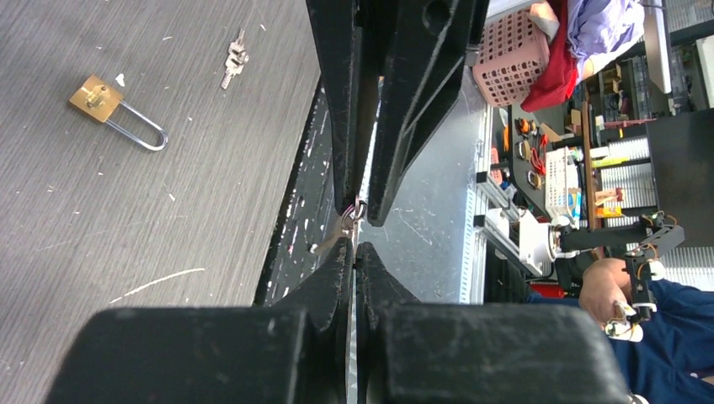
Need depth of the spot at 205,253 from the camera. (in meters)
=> The camera is 0.345m from the spot at 205,253.
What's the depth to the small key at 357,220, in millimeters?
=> Roughly 150mm.
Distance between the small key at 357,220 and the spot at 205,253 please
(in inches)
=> 9.7in or so.
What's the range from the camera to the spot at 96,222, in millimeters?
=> 281mm, roughly.
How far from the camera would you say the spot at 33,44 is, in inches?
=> Estimated at 10.3in.
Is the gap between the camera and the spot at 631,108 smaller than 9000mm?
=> Yes
